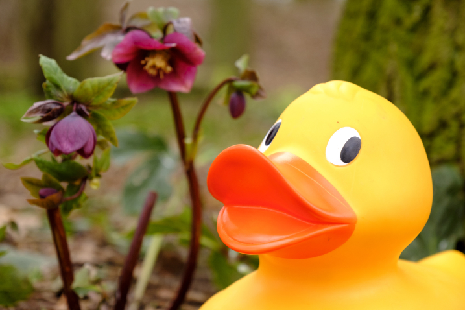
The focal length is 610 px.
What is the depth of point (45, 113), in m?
0.36
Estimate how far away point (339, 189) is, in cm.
36.4
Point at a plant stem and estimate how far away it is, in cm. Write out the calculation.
Position in the image: (206, 107)
Endpoints: (192, 143), (231, 76)
Apparent span = √((231 - 192)² + (143 - 76)²) = 78 px
Actual span ≈ 5.5 cm
Depth = focal length · actual span / apparent span = 610 · 5.5 / 78 = 43.0 cm
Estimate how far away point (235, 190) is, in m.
0.36
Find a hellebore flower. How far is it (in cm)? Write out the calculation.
Position in the image: (158, 61)
Endpoints: (111, 56), (201, 63)
Apparent span = √((201 - 111)² + (63 - 56)²) = 90 px
Actual span ≈ 6.0 cm
Depth = focal length · actual span / apparent span = 610 · 6.0 / 90 = 40.7 cm
